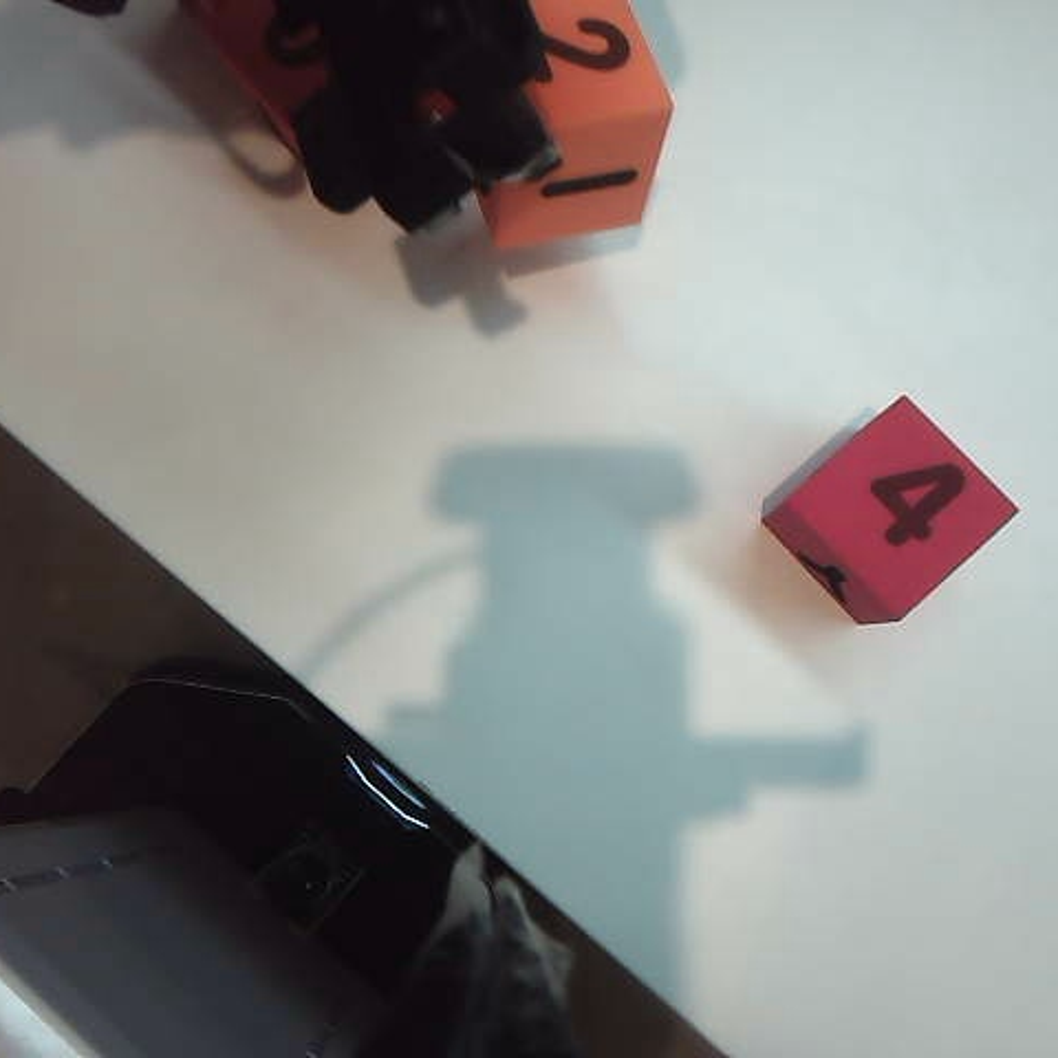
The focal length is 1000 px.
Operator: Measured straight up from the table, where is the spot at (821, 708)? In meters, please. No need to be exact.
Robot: 0.00
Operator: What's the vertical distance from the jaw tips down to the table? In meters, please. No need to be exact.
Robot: 0.26
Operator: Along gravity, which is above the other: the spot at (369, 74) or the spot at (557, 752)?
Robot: spot at (369, 74)
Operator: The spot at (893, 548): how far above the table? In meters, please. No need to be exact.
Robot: 0.05
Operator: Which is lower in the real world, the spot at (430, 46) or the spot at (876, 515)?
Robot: spot at (876, 515)
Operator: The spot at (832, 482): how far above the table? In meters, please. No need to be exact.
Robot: 0.05
